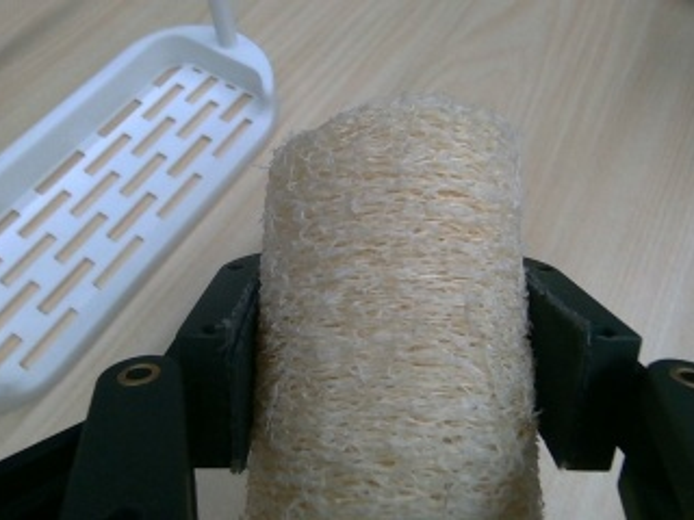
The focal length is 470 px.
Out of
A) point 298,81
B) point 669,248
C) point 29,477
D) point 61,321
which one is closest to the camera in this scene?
point 29,477

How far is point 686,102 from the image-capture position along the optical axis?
0.675ft

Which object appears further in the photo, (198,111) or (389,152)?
(198,111)

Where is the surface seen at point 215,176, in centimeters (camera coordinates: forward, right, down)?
(17.4, -4.9, -3.1)

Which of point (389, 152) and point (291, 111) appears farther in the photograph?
point (291, 111)

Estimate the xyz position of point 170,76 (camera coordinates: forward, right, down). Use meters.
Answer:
(0.198, -0.075, -0.078)

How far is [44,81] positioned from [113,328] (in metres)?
0.121

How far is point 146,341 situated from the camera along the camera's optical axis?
151 millimetres

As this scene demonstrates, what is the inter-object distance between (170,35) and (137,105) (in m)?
0.031

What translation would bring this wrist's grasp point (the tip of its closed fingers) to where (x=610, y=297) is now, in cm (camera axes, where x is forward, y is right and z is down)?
(5.1, 8.4, 0.6)

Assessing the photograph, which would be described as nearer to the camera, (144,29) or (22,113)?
(22,113)

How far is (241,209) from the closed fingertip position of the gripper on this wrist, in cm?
8.1

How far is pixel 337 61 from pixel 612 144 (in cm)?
12.2

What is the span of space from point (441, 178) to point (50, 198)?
164mm

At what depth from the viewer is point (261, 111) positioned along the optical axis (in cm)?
18.7

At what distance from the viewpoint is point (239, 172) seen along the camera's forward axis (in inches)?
7.07

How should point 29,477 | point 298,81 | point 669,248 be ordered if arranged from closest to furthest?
point 29,477 → point 669,248 → point 298,81

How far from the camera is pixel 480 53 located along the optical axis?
214 mm

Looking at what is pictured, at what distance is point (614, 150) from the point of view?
193mm

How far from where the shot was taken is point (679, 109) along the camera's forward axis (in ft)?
0.669

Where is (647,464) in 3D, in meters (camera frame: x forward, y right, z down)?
(0.064, 0.041, 0.028)

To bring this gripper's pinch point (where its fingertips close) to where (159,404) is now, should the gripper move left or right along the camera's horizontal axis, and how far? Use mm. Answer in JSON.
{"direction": "left", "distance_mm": 32}

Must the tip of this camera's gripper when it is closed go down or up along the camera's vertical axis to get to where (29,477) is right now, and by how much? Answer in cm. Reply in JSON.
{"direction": "down", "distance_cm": 2.1}

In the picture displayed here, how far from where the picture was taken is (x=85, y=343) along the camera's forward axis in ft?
0.486

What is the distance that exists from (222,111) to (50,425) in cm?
12.7

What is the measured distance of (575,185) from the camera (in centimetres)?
18.4

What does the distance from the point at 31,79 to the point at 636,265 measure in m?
0.254
